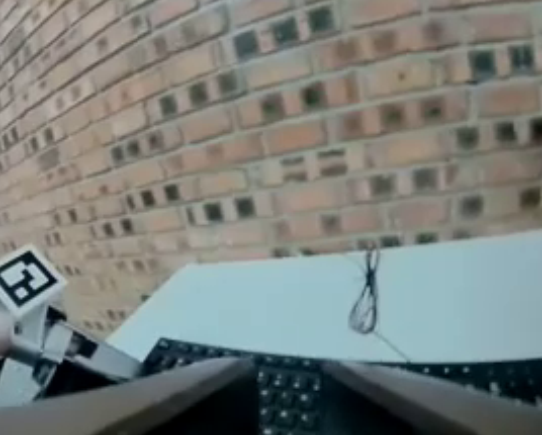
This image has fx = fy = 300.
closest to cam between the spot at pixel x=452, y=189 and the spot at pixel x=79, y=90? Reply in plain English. That would be the spot at pixel x=452, y=189.
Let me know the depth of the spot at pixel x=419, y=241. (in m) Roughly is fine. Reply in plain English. Looks like 0.54m.
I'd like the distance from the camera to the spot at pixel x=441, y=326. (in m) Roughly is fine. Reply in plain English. Its depth is about 0.34m.
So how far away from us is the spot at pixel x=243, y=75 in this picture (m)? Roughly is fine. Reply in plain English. Its depth is about 0.52m.
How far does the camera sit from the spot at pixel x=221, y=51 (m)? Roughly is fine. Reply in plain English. It's about 0.52m away.
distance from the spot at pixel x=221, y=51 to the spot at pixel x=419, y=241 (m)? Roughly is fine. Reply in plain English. Approximately 0.51m.
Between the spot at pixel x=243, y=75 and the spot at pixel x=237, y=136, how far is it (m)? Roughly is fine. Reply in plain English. Approximately 0.11m.
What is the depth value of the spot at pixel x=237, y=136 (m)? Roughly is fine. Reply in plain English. 0.57m from the camera.
